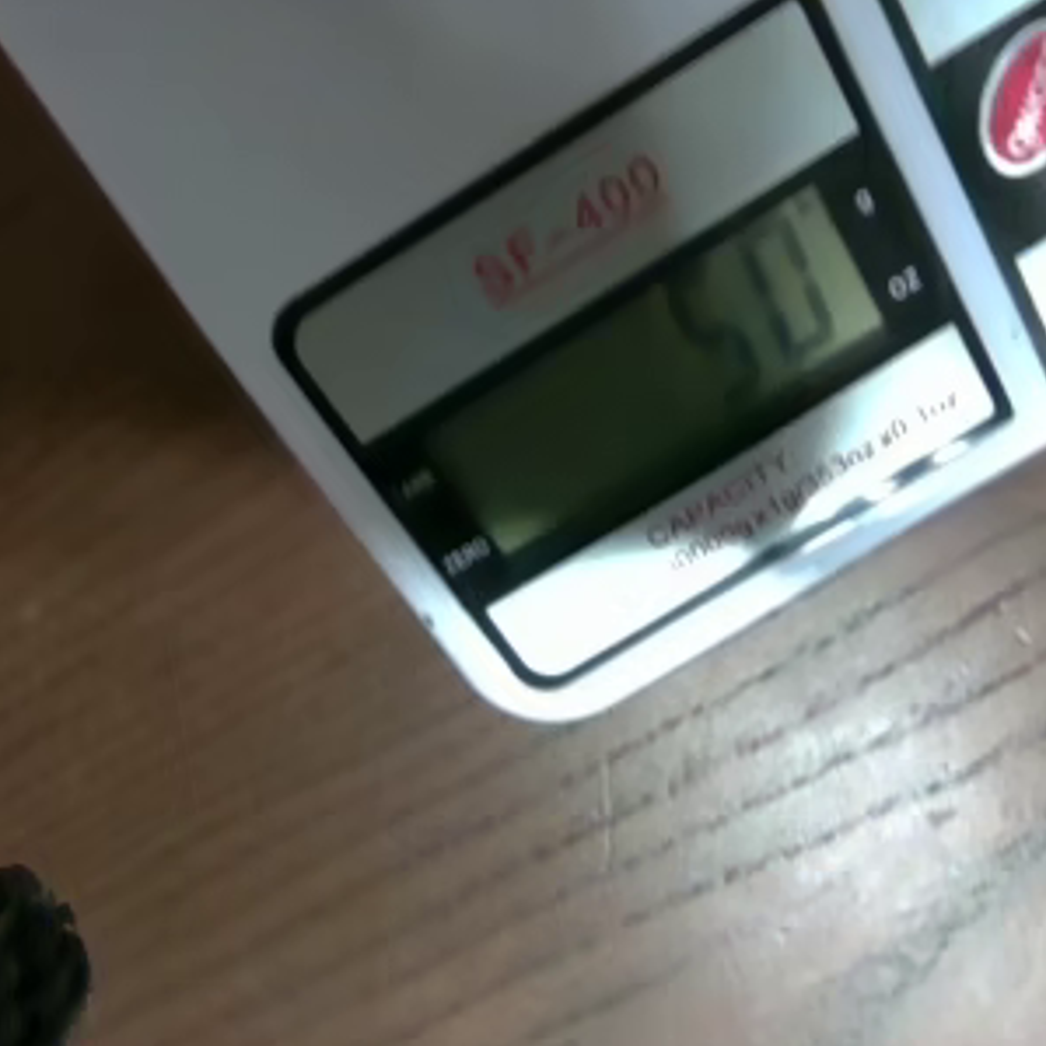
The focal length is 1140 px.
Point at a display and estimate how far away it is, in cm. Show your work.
Location: (701, 362)
Opposite edges: (467, 503), (855, 265)
Size in pixels = √((855 - 467)² + (503 - 265)²) = 455 px
Physical size ≈ 5.2 cm
Depth = focal length · physical size / size in pixels = 1140 · 5.2 / 455 = 13.0 cm
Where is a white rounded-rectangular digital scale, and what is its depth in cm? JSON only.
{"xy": [676, 229], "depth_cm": 12.5}
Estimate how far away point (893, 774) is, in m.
0.167
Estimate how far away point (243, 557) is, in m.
0.153
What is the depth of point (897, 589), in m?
0.159
